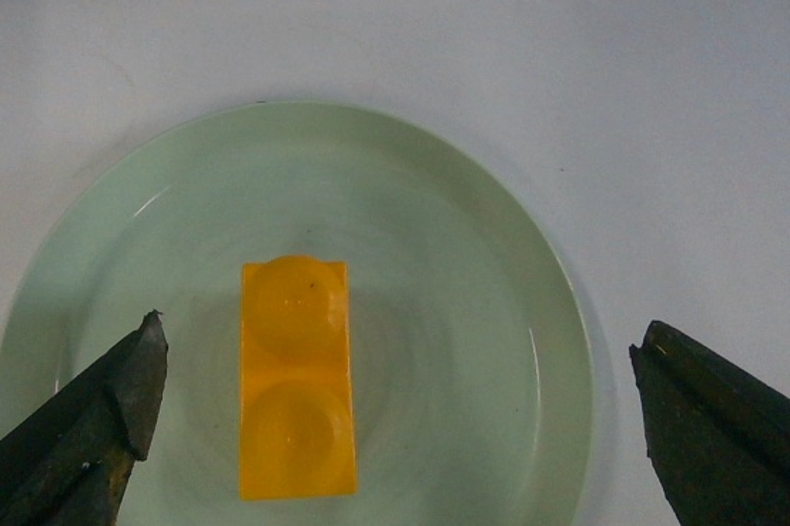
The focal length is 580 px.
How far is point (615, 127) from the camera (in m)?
0.23
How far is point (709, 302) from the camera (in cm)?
20.9
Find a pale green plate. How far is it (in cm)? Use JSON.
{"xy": [476, 238], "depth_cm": 20.0}
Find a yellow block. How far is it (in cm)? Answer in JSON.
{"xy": [294, 382], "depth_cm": 13.7}
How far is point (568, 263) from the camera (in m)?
0.21
